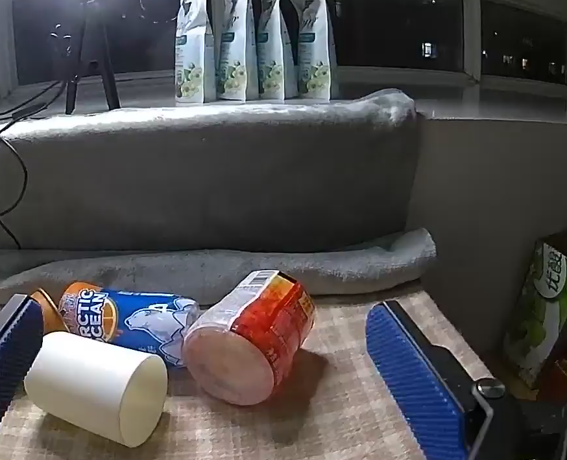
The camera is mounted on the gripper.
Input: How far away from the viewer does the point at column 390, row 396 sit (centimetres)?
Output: I'd estimate 31.4 centimetres.
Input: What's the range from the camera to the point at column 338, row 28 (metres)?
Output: Maybe 1.133 metres.
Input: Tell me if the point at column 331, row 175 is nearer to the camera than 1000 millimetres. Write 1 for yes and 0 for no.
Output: 1
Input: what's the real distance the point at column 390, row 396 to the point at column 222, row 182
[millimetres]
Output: My estimate is 277 millimetres.
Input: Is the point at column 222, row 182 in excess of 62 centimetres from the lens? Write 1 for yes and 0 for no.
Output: 0
